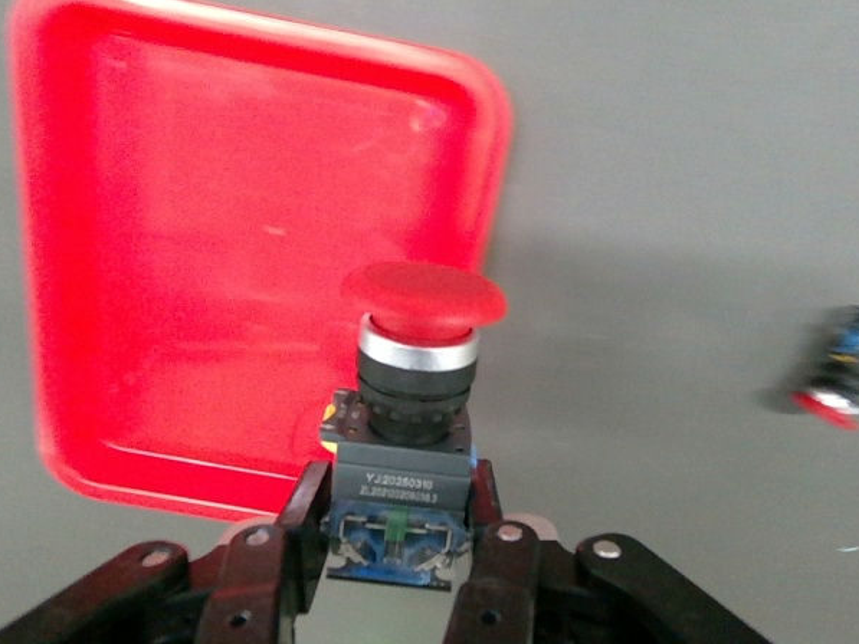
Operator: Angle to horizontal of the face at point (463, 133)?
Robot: 47°.
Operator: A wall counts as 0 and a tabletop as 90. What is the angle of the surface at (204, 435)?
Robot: 89°.
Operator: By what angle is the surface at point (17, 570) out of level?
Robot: 0°.
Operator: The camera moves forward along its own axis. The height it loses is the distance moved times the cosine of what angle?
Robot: 22°.
